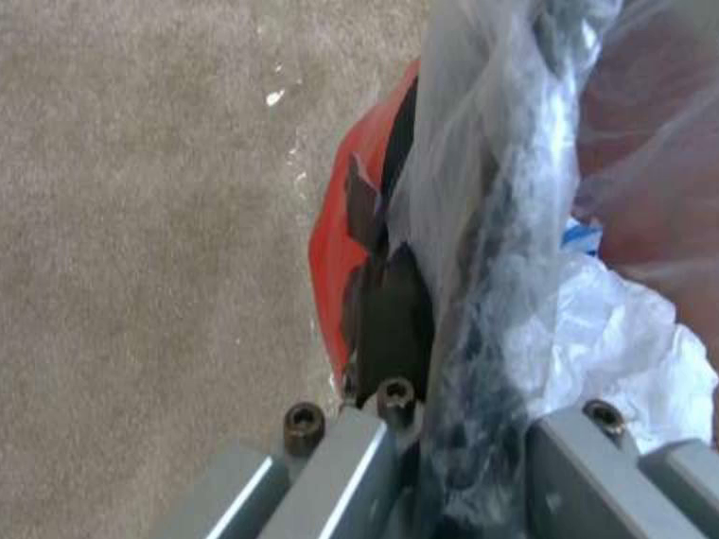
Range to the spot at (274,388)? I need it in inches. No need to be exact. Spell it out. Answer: Nineteen inches
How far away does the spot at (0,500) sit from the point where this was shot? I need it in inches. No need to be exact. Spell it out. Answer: Fifteen inches
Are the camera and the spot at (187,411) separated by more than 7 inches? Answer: Yes
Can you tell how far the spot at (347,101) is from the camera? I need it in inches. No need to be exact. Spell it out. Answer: Twenty-two inches
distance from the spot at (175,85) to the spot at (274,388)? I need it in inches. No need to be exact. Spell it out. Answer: Ten inches
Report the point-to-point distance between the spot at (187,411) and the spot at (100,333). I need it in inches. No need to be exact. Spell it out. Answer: Four inches
